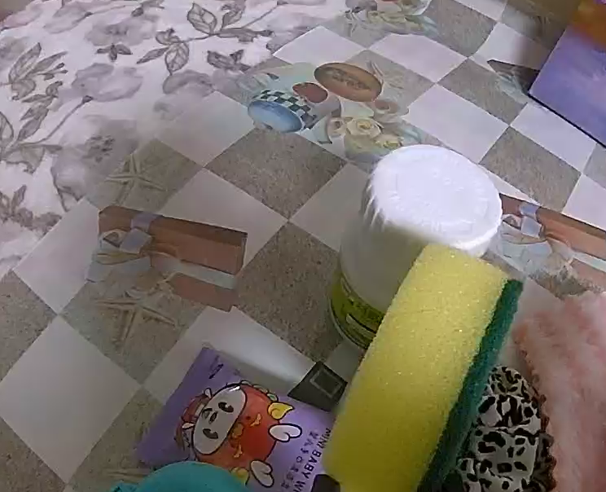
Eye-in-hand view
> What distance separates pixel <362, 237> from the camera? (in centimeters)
18.6 centimeters
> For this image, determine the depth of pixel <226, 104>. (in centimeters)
34.4 centimeters
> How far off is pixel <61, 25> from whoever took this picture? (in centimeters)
41.5 centimeters
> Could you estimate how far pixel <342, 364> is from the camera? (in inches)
9.5 inches
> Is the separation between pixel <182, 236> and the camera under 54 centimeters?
Yes
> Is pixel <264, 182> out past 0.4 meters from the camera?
No
